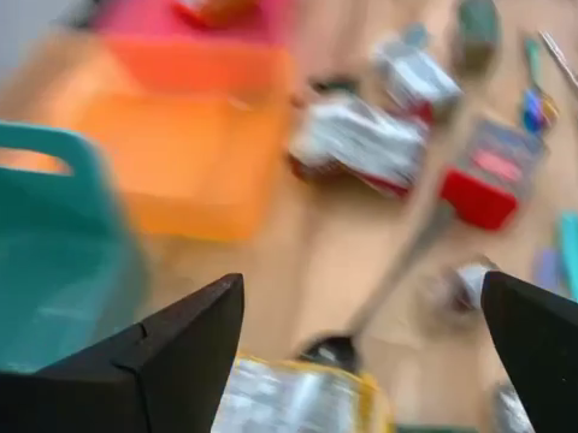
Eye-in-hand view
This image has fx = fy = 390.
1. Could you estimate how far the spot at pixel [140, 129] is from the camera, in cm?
42.5 centimetres
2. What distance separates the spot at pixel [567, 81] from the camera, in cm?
41.6 centimetres
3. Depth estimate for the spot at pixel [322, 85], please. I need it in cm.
42.1 centimetres
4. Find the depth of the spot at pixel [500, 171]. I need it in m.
0.300 metres
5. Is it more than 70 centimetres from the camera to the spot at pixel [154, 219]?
nope
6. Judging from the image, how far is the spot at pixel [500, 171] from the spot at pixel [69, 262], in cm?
36.2 centimetres
